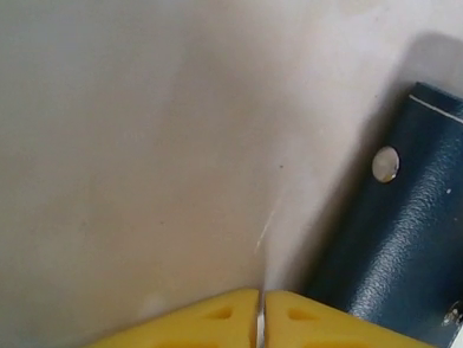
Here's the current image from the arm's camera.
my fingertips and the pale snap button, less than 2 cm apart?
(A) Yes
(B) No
B
